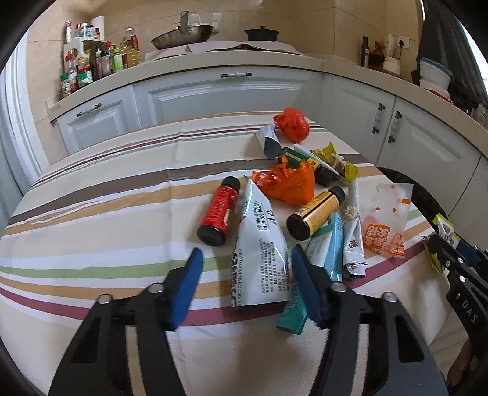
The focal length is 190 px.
1. On the screen, to get to the orange bag seen at (x=287, y=185), which vertical direction does the white wrapper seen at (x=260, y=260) need to take? Format: JSON
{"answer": "up"}
2. If the gripper fingers can only open to 0.02 m, is the white wrapper narrow enough to fit between them? Format: JSON
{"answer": false}
3. To end up at the white wrapper, does the orange bag seen at (x=287, y=185) have to move farther from the camera or closer to it? Format: JSON
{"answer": "closer"}
